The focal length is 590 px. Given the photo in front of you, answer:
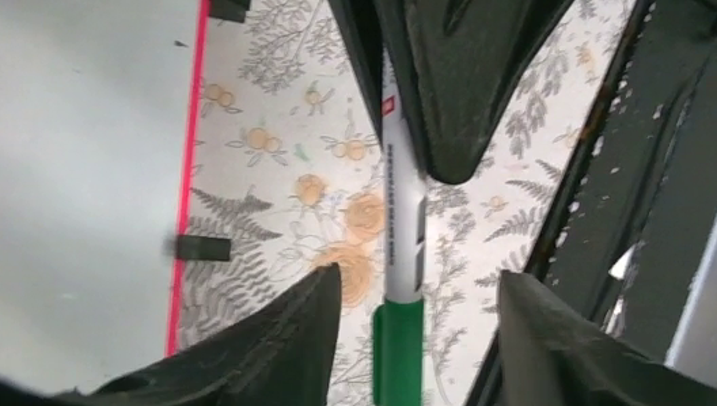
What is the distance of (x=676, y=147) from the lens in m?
0.421

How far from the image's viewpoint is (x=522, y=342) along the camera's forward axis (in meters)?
0.111

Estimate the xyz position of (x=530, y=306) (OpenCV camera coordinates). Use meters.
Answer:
(0.034, 0.020, 0.112)

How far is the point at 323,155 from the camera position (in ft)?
1.224

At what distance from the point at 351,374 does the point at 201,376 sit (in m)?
0.304

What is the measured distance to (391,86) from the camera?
0.128m

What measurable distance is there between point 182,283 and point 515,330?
273mm

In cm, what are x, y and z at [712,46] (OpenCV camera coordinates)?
(27.7, -12.3, 42.8)

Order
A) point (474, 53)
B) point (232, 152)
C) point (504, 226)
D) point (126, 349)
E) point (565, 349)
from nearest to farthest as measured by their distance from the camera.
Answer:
point (565, 349), point (474, 53), point (126, 349), point (232, 152), point (504, 226)

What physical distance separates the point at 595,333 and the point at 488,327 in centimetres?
30.4

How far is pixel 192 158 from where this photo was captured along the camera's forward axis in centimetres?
33.4

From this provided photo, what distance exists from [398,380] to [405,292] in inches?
1.06

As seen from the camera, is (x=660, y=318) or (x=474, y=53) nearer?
(x=474, y=53)

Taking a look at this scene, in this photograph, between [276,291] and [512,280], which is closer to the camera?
[512,280]

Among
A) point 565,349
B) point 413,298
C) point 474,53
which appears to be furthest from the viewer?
point 413,298

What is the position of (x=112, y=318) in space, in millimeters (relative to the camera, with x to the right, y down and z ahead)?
(-120, 57, 302)

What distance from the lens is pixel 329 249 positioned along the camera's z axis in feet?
1.221

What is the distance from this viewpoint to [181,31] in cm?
32.1

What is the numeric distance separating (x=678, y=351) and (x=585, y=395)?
417mm

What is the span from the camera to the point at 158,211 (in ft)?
1.041

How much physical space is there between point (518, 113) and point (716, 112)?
17.1 cm

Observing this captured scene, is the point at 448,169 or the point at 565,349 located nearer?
the point at 565,349

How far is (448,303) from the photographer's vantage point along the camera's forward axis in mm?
386
